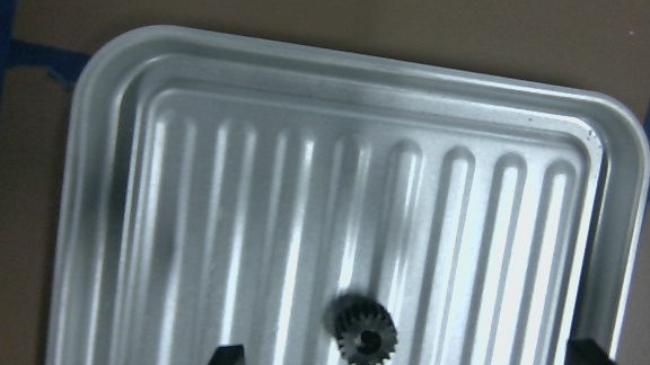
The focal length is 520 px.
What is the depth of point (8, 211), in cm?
17.5
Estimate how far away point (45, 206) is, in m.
0.177
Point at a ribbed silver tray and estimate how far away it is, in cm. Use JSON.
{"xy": [372, 77], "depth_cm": 18.2}
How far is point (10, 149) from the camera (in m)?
0.173
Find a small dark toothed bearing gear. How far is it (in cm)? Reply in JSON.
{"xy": [363, 330], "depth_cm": 18.5}
